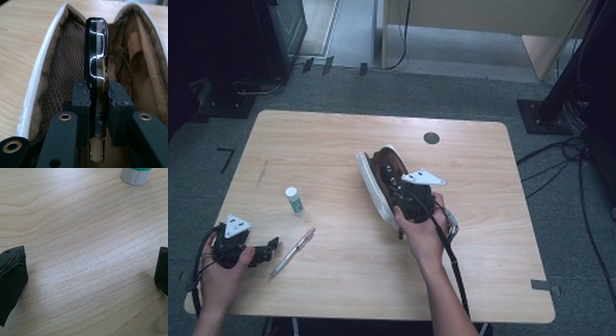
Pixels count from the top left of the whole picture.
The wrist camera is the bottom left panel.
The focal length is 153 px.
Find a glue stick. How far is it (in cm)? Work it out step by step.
Position in the image: (136, 175)
Opposite edges: (120, 176), (148, 176)
Apparent size = 148 - 120 = 28 px
Actual size ≈ 2.4 cm
Distance = focal length · actual size / apparent size = 153 · 2.4 / 28 = 13.1 cm
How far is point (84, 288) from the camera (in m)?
0.098
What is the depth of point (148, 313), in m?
0.091
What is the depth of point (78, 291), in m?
0.097
